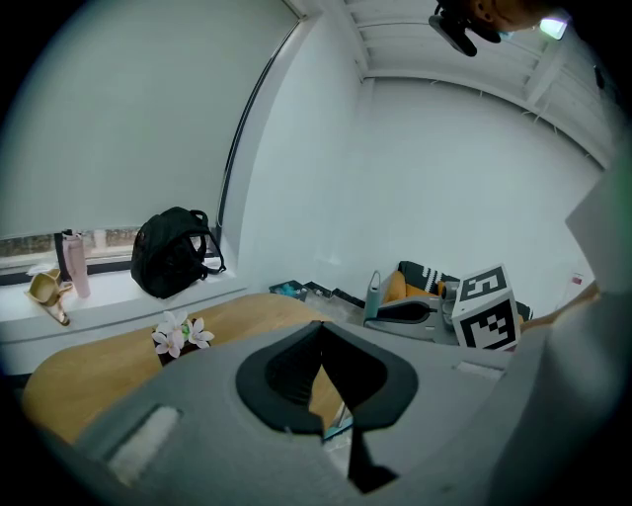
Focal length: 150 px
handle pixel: (x=374, y=295)
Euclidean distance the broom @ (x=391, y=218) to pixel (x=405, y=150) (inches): Not in frame
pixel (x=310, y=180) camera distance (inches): 43.5
